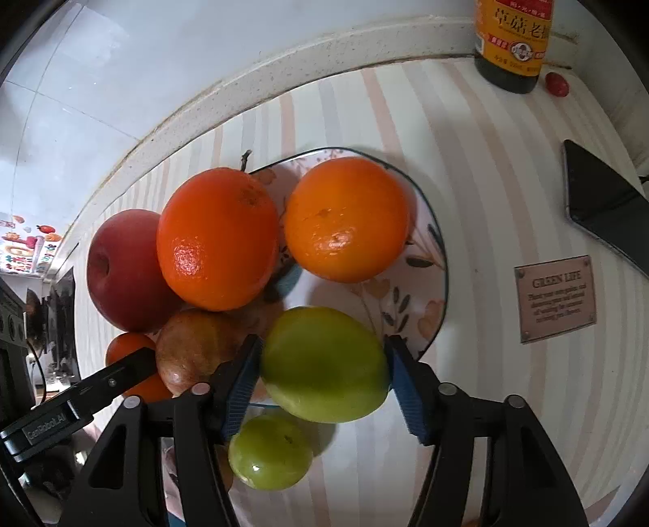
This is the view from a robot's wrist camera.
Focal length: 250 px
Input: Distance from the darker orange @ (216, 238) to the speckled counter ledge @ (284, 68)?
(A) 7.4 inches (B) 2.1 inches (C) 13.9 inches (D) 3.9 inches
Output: (A)
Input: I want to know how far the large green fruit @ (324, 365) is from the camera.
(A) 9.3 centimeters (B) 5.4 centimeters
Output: (A)
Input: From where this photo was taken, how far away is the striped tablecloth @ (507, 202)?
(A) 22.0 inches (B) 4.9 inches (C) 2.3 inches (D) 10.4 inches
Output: (B)
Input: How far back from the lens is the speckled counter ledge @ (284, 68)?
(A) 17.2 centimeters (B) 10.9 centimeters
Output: (A)
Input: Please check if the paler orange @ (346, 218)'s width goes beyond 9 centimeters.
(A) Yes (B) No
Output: (B)
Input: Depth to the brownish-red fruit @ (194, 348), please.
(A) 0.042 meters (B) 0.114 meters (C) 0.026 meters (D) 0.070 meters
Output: (B)
